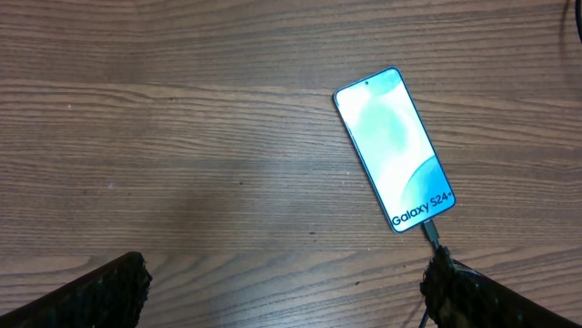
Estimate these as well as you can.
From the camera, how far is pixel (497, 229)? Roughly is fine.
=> Close to 32 centimeters.
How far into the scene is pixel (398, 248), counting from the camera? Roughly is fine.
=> Pixel (398, 248) sits about 30 centimeters away.
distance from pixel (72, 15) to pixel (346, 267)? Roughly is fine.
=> Around 36 centimeters.
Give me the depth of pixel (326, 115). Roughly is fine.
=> The depth is 30 centimeters.
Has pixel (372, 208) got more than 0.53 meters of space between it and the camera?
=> Nope
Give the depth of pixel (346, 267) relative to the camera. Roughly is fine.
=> The camera is 30 centimeters from pixel (346, 267).
